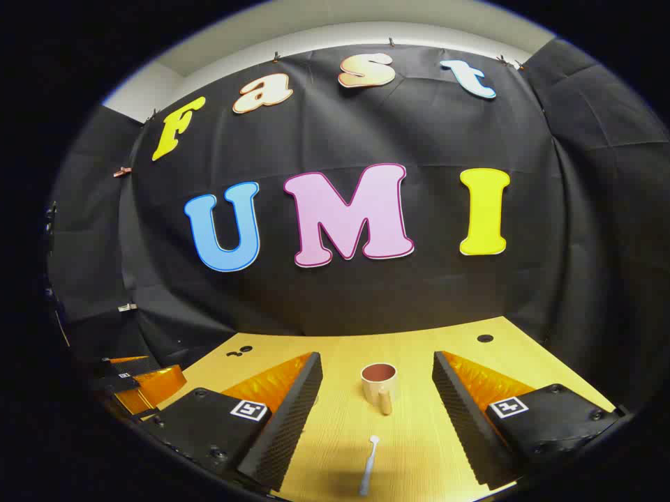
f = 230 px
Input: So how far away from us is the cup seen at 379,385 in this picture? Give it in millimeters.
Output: I'd estimate 354 millimeters.
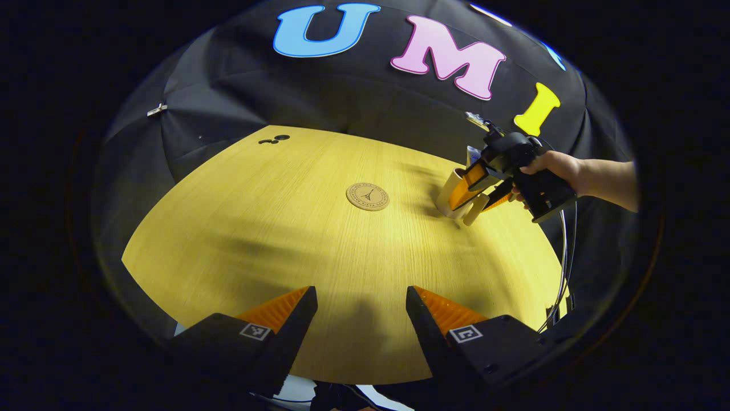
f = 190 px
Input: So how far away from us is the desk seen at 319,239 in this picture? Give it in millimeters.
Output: I'd estimate 276 millimeters.
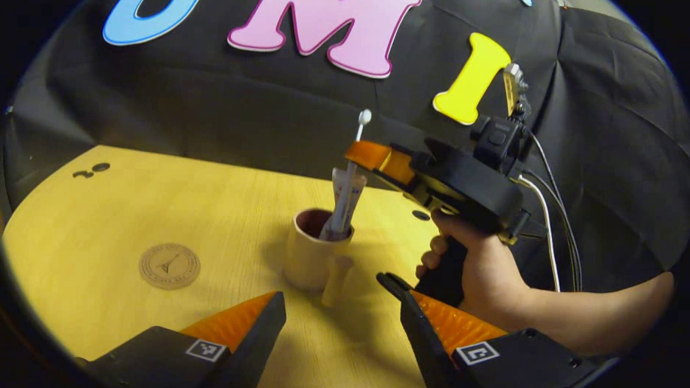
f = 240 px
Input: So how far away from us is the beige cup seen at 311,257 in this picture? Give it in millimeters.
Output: I'd estimate 257 millimeters.
